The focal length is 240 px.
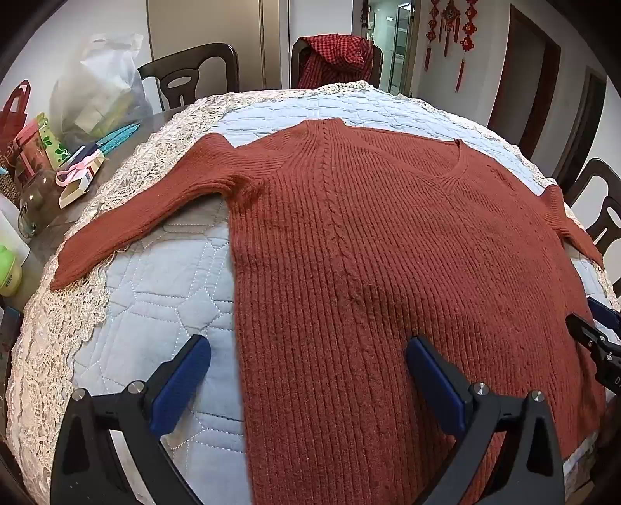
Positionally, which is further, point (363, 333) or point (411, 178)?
point (411, 178)

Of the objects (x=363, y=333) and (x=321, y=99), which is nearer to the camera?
(x=363, y=333)

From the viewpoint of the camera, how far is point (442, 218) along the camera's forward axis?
159 millimetres

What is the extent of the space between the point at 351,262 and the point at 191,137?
290 millimetres

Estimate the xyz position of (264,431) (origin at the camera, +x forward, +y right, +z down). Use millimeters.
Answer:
(81, -17, 67)

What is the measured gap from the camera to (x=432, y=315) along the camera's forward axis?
0.358 feet

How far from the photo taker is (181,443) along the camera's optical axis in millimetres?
78

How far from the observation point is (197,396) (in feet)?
0.305

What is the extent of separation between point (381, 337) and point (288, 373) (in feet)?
0.150

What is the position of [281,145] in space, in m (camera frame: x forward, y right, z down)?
(0.222, -0.025, -0.125)

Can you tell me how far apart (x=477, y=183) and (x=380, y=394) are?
241 millimetres

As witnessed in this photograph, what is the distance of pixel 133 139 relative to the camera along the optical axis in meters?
0.344

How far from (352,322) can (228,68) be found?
2.567ft

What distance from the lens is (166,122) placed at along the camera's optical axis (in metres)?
0.376

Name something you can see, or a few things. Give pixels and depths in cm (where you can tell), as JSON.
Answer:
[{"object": "red checked garment", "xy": [334, 54]}, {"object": "plastic bag", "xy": [101, 86]}, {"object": "rust-red ribbed knit sweater", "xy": [388, 241], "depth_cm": 14.0}, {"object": "red bag", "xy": [16, 113]}, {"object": "green bottle", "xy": [10, 272]}, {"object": "quilted pale-blue cover", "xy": [163, 303], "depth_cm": 12.2}]

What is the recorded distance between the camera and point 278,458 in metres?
0.073

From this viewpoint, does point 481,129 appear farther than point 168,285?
Yes

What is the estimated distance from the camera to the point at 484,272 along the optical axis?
0.128 m
